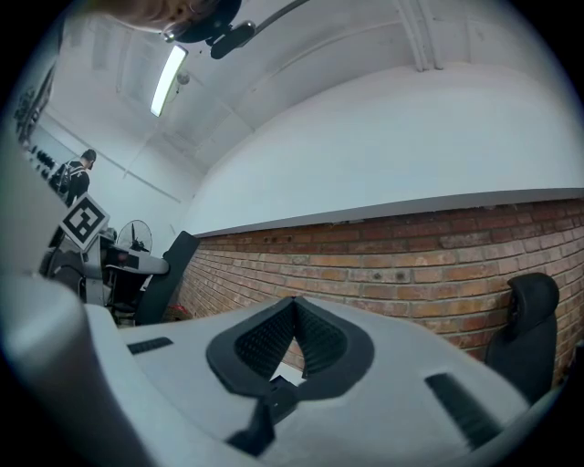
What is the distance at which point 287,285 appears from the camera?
2.175ft

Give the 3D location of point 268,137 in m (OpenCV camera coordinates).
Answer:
(-0.269, -1.016, 1.310)

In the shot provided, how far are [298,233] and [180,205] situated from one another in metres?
2.954

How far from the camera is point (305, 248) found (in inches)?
27.20

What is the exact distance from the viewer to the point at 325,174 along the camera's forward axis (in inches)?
24.31

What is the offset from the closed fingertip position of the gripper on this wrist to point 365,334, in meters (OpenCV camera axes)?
(0.045, 0.001, -0.049)

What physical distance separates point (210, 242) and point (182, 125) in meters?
2.411

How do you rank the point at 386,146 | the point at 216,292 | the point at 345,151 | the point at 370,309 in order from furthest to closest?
1. the point at 216,292
2. the point at 345,151
3. the point at 386,146
4. the point at 370,309

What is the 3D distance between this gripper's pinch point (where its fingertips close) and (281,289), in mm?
619

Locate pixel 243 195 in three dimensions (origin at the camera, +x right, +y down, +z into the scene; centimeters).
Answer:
(-40.0, -28.2, 103.8)

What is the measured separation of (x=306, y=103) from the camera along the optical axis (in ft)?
3.947

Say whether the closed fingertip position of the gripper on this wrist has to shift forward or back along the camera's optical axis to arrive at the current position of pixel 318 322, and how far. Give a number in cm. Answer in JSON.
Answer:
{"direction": "back", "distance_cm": 2.8}

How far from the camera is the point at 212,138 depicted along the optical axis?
2.026 m

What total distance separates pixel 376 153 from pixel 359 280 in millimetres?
535

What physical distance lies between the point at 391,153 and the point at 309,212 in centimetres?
43.1

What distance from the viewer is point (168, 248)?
2.083m

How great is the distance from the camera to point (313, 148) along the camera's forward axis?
761mm

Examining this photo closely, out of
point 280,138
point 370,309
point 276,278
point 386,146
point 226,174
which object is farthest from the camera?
point 226,174

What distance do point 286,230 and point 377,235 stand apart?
48.7cm

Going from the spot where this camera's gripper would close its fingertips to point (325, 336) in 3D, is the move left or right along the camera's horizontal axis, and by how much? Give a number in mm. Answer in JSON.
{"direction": "right", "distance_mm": 27}

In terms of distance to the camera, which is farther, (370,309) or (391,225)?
(391,225)

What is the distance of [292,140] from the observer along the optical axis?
0.967 m

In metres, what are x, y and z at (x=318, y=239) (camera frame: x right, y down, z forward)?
(0.120, 0.041, 0.669)

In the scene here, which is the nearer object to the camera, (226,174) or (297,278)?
(297,278)

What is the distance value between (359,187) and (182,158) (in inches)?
148.72

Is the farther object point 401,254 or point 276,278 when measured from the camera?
point 276,278

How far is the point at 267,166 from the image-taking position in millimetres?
997
